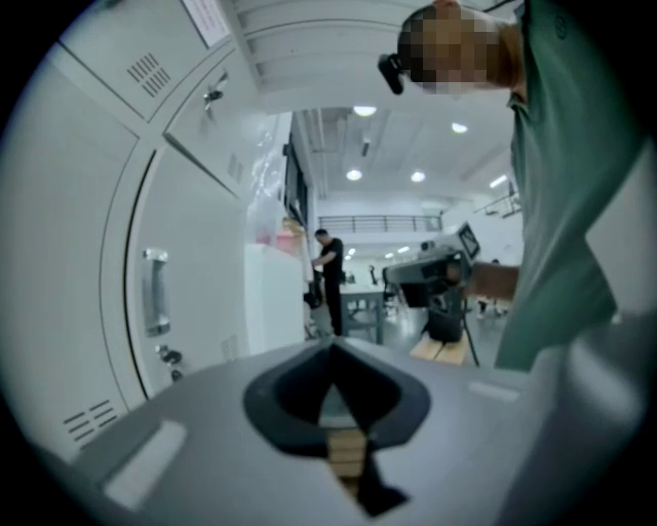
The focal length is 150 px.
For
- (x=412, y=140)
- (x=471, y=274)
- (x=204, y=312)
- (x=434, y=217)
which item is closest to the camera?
(x=471, y=274)

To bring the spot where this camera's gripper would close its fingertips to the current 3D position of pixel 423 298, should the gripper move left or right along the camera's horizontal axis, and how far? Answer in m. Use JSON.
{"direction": "right", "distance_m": 0.137}

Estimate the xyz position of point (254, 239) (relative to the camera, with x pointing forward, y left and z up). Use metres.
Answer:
(0.443, 0.230, 0.069)

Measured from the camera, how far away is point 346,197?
18.673 feet

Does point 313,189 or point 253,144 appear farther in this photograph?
point 313,189

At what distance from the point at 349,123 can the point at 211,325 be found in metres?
4.51

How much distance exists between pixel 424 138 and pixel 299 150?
338.4 cm

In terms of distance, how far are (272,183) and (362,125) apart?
4063mm

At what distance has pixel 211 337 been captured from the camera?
0.24 metres

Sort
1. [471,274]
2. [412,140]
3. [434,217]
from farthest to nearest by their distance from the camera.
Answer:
[434,217] > [412,140] > [471,274]

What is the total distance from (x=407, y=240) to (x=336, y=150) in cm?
375.3

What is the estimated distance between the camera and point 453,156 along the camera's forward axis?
3.35 meters

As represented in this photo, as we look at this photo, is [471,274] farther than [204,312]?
No

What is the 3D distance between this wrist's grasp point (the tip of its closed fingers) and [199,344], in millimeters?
271

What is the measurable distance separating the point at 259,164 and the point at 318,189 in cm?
581.4

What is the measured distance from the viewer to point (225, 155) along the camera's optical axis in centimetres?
27.0

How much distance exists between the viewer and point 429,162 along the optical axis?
3.87m

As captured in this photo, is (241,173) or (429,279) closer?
(429,279)

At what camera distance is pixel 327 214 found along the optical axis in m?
5.63

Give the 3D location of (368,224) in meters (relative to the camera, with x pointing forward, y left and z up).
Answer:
(5.370, -1.384, 1.360)

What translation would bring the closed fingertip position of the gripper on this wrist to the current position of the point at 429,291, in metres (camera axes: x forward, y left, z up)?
(0.098, -0.143, 0.010)

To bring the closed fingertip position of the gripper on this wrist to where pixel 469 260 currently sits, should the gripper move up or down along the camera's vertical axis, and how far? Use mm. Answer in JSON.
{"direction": "up", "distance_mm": 56}

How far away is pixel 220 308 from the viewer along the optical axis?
27.9 centimetres

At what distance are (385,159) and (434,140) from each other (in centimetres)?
156.2

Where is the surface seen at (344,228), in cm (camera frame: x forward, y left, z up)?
(550.0, -54.3, 122.4)

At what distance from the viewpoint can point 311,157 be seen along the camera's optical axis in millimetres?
4139

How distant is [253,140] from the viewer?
375 millimetres
